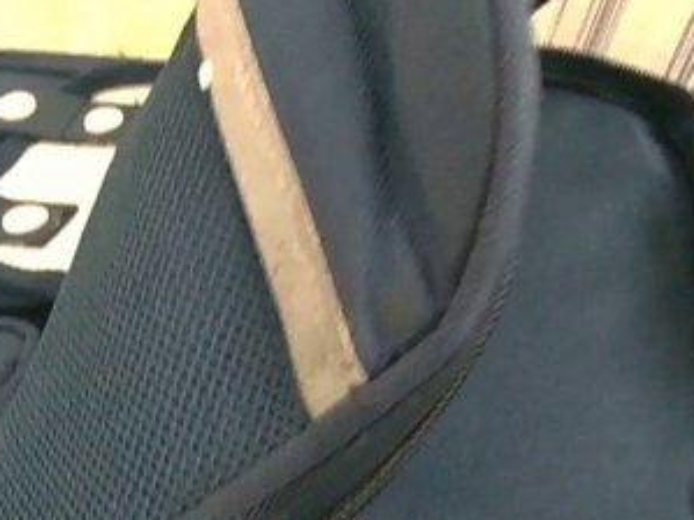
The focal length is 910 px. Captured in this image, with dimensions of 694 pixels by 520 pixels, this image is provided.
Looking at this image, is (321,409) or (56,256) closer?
(321,409)

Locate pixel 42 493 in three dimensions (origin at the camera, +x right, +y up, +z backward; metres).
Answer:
(-0.051, -0.039, -0.148)

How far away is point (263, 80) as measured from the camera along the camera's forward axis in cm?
13.9

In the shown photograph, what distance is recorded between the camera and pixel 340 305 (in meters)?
0.123

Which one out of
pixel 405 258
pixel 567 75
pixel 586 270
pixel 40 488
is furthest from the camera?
pixel 567 75

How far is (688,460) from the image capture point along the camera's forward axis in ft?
0.636

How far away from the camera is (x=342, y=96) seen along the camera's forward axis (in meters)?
0.132

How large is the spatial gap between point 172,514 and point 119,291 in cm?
3.9

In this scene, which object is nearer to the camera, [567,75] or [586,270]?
[586,270]

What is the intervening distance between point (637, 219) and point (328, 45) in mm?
141

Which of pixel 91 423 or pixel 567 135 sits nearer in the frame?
pixel 91 423

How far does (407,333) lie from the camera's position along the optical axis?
0.115 m

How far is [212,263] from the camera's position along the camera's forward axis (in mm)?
141

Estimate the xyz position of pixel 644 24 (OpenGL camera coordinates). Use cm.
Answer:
(22.8, 18.0, -71.2)

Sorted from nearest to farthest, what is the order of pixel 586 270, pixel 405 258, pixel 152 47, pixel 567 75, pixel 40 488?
pixel 405 258, pixel 40 488, pixel 586 270, pixel 567 75, pixel 152 47

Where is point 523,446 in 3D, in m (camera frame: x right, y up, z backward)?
(0.038, -0.041, -0.195)

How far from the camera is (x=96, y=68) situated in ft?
1.150

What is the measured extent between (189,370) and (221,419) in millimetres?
10

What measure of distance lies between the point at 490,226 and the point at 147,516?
0.070m

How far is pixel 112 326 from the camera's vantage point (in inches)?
5.88

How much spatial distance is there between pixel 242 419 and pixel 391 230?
3.6 centimetres

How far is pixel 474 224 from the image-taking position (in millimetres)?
109

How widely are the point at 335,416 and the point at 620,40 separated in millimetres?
669
